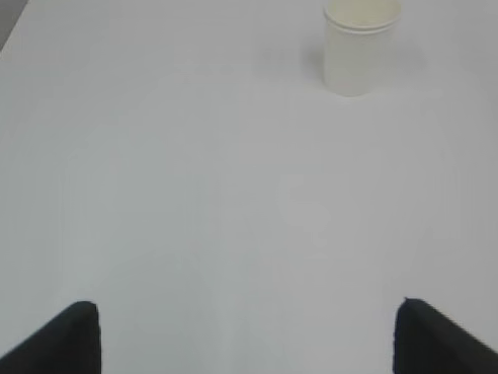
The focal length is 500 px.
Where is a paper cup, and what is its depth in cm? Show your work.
Location: (361, 15)
Edge pixels: (325, 29), (384, 51)
Span in pixels = √((384 − 325)² + (51 − 29)²) = 63 px
Physical span ≈ 6.1 cm
Depth = focal length × physical span ÷ span in pixels = 500 × 6.1 ÷ 63 = 48.4 cm
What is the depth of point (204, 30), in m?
0.616
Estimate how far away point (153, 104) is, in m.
0.535
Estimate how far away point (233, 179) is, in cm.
46.7
